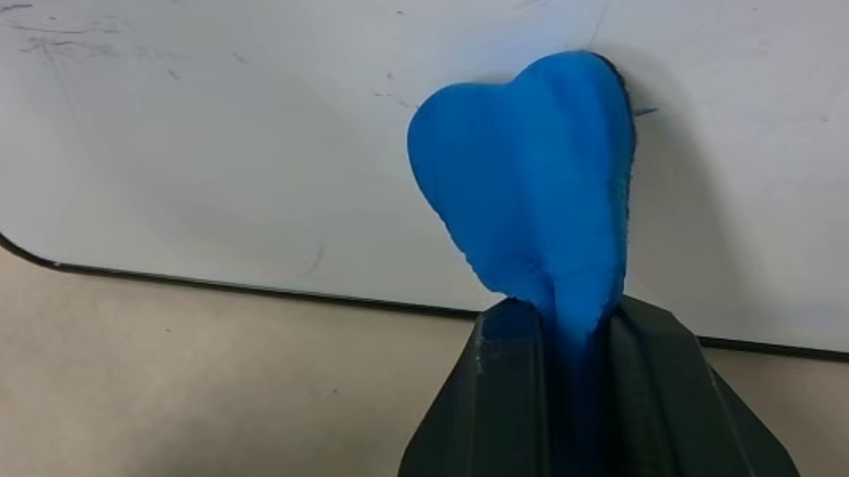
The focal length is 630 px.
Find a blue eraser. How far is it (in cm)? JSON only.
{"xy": [522, 160], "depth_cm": 9.3}
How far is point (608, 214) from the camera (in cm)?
9.1
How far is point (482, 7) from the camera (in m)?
0.10
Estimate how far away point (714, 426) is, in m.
0.07
